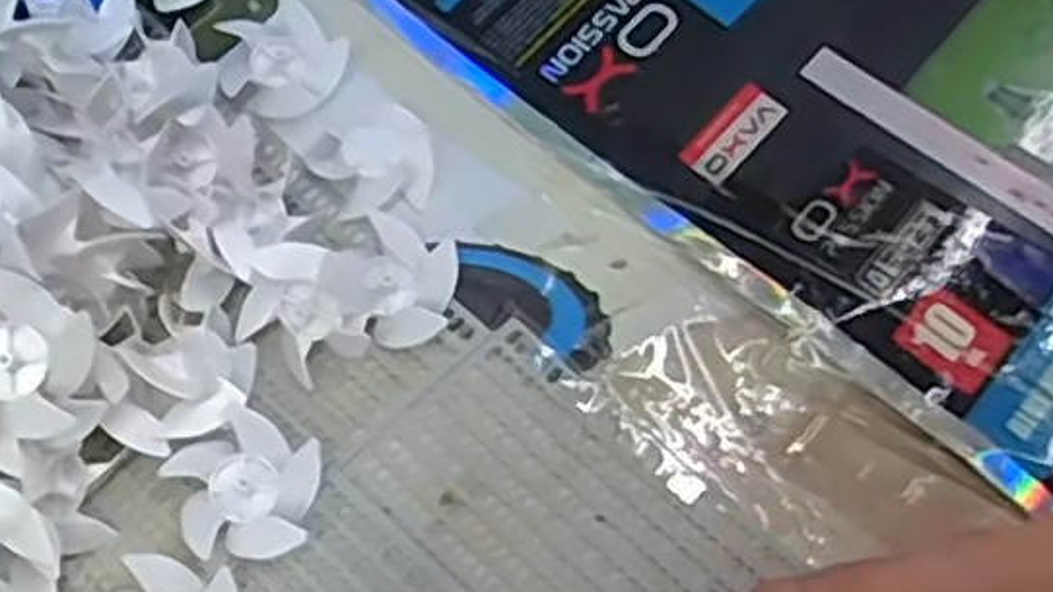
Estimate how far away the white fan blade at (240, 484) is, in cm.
29.0
